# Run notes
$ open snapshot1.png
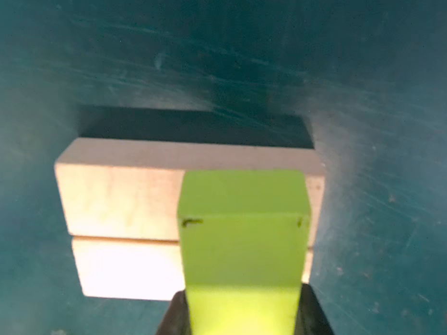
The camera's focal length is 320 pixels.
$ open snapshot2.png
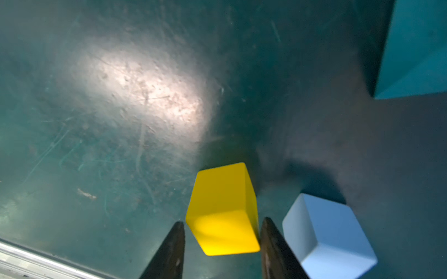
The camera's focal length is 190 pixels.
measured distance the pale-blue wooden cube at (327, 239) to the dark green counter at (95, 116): 13.4 centimeters
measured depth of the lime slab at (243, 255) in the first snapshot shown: 7.6 centimeters
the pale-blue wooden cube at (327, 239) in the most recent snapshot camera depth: 9.5 centimeters
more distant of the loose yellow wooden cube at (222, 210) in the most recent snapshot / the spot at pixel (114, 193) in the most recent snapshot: the spot at pixel (114, 193) in the most recent snapshot
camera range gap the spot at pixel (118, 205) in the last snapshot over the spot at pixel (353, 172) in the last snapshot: 3.4 centimeters
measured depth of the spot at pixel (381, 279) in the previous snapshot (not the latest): 12.8 centimeters
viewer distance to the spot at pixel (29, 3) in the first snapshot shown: 8.2 centimeters
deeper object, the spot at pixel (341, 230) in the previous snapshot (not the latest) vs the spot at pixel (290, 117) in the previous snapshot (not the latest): the spot at pixel (341, 230) in the previous snapshot (not the latest)
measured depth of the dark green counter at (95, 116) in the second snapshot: 10.0 centimeters
